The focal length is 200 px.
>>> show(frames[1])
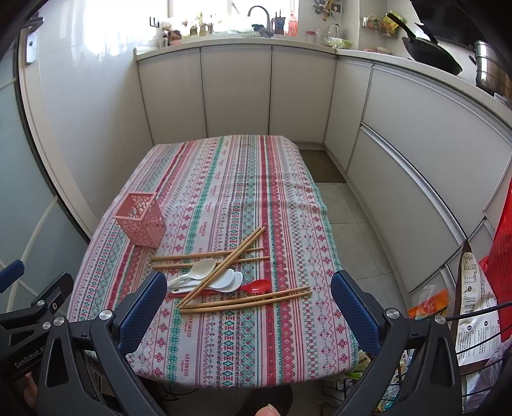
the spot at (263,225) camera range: 44.3 cm
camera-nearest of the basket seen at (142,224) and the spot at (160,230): The basket seen at (142,224)
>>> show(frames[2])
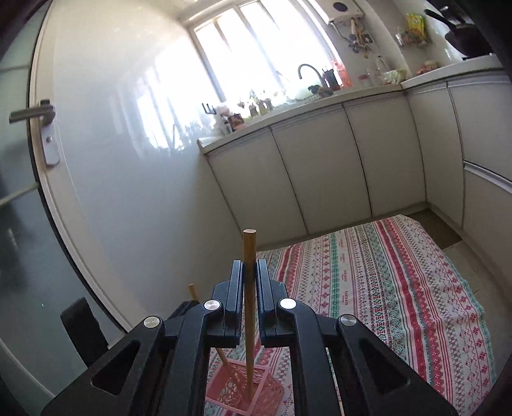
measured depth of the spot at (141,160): 64.2 cm
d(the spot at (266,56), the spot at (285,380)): 196.1 cm
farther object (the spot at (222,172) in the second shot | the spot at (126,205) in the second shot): The spot at (222,172) in the second shot
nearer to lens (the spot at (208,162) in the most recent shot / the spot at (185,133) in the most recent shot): The spot at (185,133) in the most recent shot
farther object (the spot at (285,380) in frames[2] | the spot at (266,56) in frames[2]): The spot at (266,56) in frames[2]
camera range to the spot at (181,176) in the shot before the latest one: 58.5 cm
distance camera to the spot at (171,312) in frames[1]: 30.2 cm
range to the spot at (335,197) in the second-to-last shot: 100.5 cm
